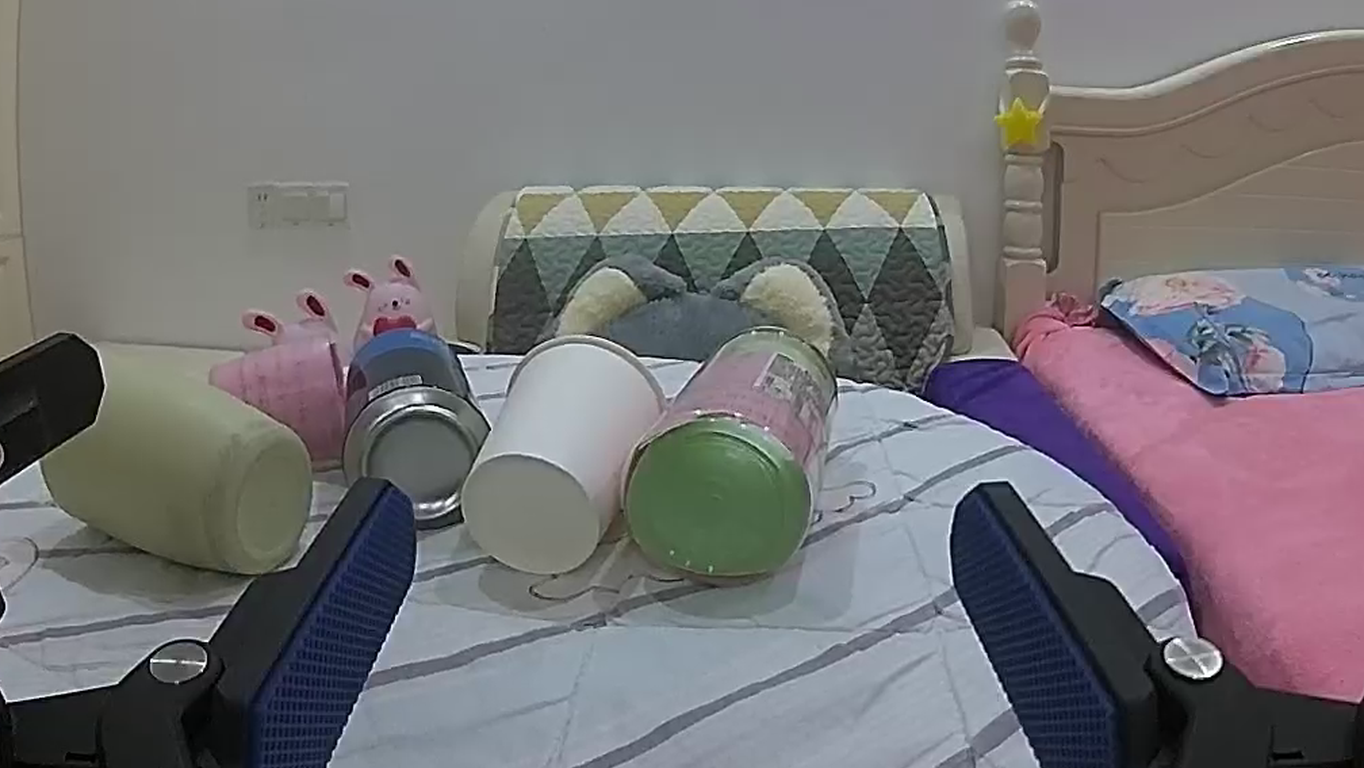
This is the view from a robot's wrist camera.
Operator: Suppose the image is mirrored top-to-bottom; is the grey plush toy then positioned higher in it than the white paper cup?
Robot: No
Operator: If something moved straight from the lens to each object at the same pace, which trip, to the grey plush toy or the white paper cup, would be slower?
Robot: The grey plush toy
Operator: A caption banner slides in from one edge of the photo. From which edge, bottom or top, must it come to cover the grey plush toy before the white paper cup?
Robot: Top
